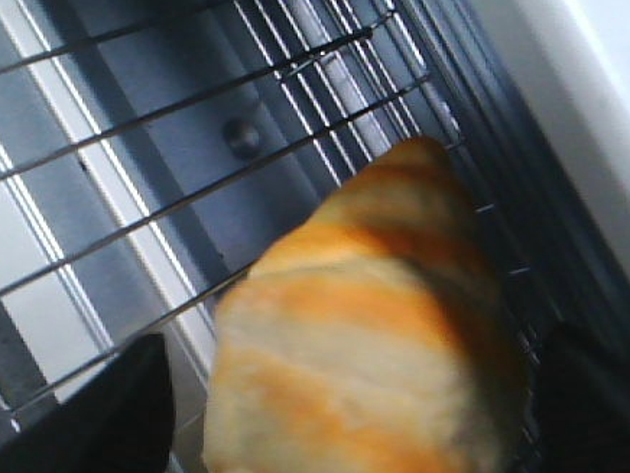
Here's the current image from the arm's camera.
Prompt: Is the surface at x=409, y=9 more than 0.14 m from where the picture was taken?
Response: yes

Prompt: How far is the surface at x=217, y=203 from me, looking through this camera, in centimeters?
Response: 23.4 cm

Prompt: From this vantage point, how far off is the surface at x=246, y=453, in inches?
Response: 5.7 in

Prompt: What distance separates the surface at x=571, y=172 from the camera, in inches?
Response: 4.1 in

